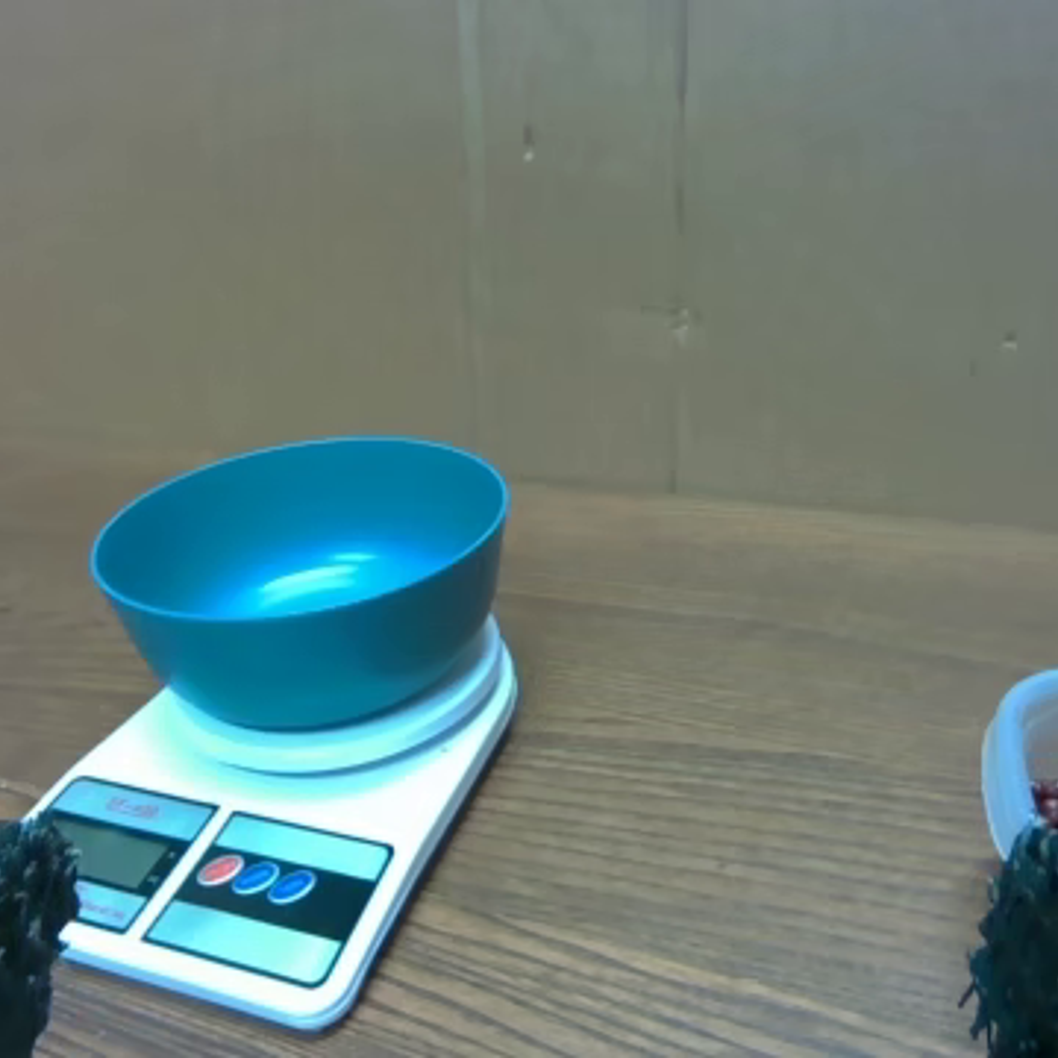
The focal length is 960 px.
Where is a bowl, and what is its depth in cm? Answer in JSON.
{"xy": [295, 571], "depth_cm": 46.2}
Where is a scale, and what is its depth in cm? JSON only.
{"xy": [257, 836], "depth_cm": 33.9}
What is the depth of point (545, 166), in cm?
59.6
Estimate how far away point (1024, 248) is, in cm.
52.0
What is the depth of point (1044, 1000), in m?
0.086
